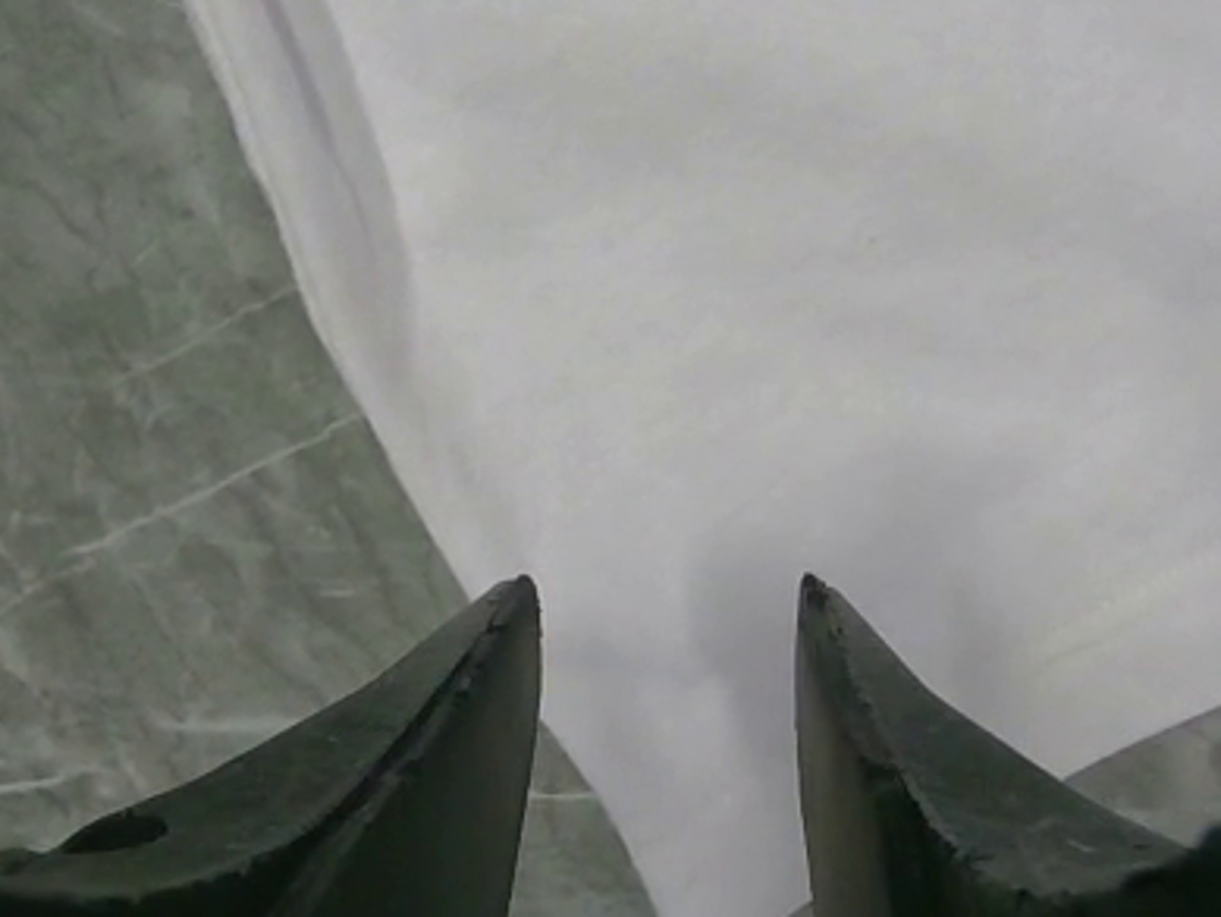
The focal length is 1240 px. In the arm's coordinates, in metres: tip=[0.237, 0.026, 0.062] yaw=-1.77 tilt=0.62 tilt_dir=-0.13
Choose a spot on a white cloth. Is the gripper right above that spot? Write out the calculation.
White cloth: at (1062, 183)
Where the gripper would land: (693, 496)
Offset right in the picture ≈ 0.055 m
Offset up in the picture ≈ 0.049 m
Picture right, in the arm's axes = (cos(yaw), sin(yaw)) = (cos(-1.77), sin(-1.77)) = (-0.198, -0.980)
Picture up, in the arm's axes = (-sin(yaw), cos(yaw)) = (0.980, -0.198)
Move = offset right × picture right + offset up × picture up = 0.055 × (-0.198, -0.980) + 0.049 × (0.980, -0.198) = (0.037, -0.064) m
New position = tip + move = (0.237, 0.026) + (0.037, -0.064) = (0.274, -0.038) m
Length of the move = √(0.037² + (-0.064)²) = 0.074 m
Lined up (within 0.02 m)? 0.074 ≥ 0.02, so no
